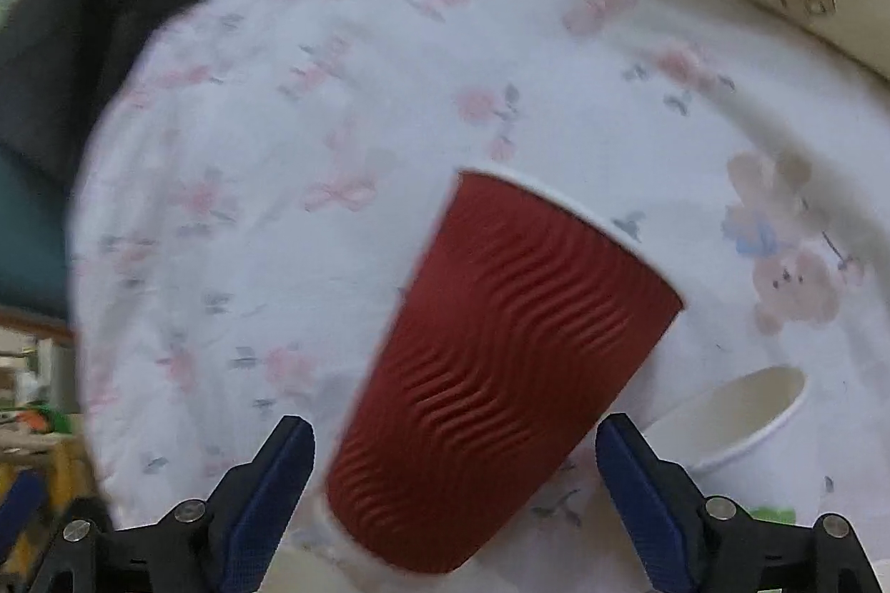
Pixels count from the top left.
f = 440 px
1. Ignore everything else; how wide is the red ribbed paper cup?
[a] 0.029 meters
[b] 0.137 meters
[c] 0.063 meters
c
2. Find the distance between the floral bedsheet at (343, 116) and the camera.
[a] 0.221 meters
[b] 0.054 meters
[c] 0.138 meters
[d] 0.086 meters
a
